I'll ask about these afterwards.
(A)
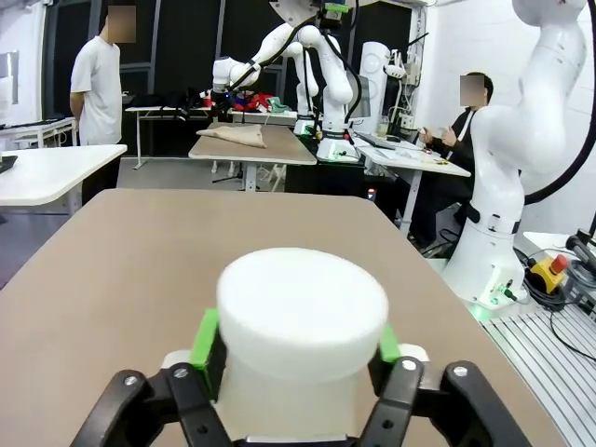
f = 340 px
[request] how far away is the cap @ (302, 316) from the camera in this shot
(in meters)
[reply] 0.09
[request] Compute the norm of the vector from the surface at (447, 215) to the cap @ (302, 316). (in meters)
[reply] 2.67
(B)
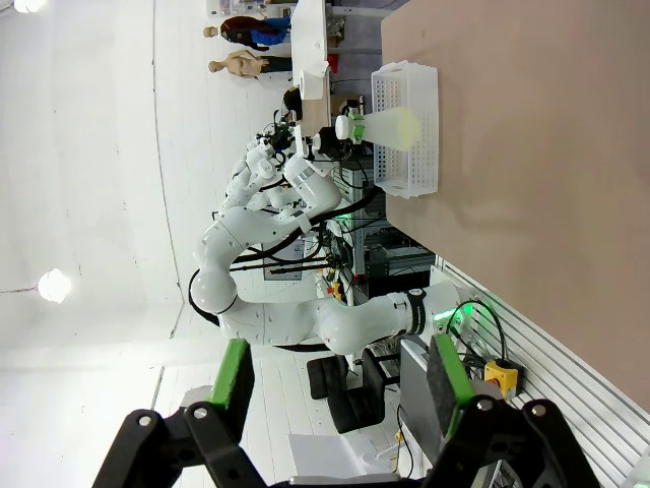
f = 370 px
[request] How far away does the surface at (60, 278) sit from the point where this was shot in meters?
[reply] 2.97
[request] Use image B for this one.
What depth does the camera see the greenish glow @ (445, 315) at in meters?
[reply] 0.93
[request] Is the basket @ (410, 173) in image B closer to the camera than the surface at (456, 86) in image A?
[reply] yes
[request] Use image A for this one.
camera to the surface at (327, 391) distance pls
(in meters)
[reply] 0.09
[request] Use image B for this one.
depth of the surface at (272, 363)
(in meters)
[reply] 4.12
